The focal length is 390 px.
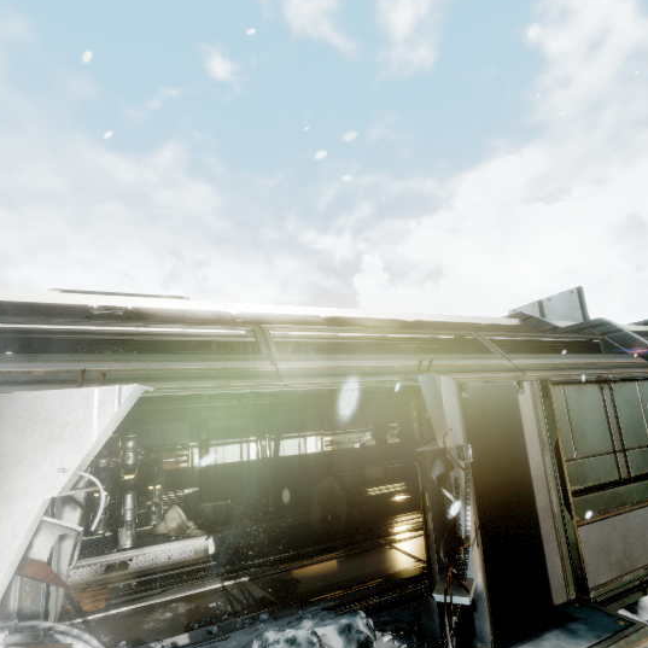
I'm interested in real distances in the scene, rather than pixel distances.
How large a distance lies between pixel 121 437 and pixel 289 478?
16.3 ft

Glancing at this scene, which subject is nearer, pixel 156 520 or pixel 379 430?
pixel 156 520

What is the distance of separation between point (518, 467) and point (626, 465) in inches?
77.9

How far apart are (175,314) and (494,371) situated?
15.6 ft

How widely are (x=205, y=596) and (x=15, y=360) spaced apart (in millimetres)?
5477

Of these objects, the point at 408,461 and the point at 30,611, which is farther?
the point at 408,461

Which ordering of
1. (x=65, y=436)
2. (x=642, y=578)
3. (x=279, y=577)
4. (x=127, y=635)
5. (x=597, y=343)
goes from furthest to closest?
(x=597, y=343) → (x=279, y=577) → (x=127, y=635) → (x=642, y=578) → (x=65, y=436)

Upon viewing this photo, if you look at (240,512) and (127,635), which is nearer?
(127,635)

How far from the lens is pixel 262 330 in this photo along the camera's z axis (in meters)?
4.78

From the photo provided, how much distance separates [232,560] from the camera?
8.24 meters

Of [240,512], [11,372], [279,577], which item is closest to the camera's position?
[11,372]

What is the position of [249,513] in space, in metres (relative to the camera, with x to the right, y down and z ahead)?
(-2.07, 5.33, 10.63)

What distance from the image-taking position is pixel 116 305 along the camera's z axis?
20.1ft

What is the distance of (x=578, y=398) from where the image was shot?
17.0ft

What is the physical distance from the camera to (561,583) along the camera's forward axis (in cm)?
445

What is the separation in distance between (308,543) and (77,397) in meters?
8.10

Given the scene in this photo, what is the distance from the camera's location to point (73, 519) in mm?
2982

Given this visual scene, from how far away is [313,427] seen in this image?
1229cm

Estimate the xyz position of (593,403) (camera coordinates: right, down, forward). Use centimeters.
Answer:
(380, 114, 526)

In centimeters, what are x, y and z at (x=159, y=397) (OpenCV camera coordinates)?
(-399, 184, 950)

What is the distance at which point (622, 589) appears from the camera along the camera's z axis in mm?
4617

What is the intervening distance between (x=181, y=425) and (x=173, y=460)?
0.98 meters

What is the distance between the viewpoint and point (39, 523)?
8.13 ft
